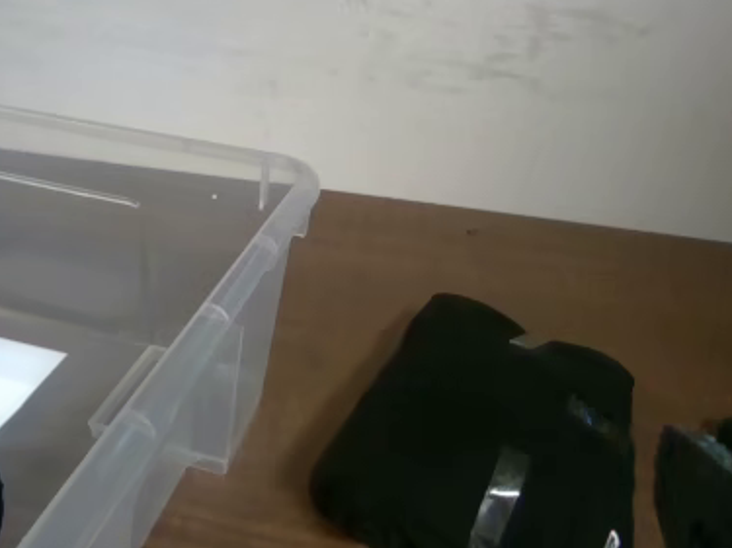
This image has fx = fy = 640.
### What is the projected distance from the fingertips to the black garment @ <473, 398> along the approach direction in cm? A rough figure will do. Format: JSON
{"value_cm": 17}

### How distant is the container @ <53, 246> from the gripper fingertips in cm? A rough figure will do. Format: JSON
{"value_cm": 34}

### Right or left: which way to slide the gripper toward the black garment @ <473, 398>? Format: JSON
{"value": "right"}

